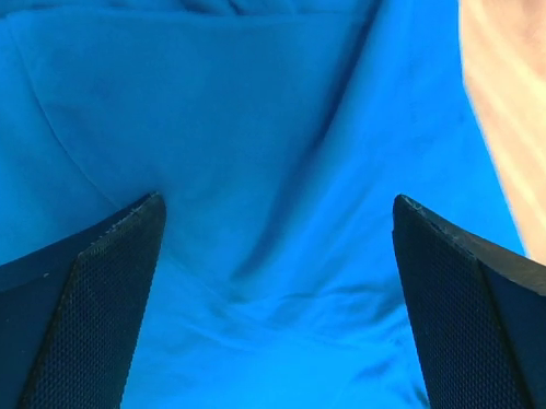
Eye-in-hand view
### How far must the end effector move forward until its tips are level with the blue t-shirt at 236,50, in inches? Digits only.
1.6

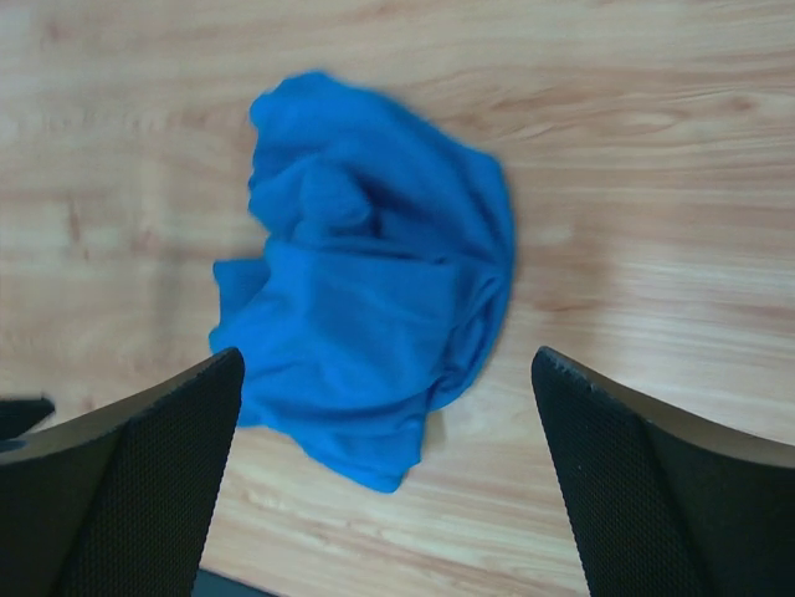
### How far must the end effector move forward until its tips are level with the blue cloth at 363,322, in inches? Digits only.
3.1

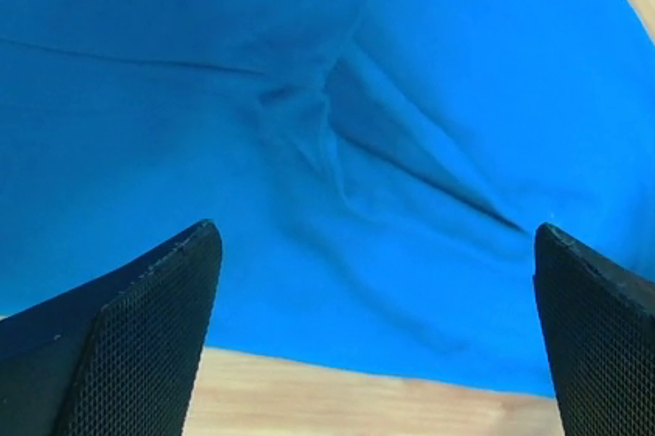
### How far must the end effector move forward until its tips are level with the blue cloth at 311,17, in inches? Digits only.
2.9

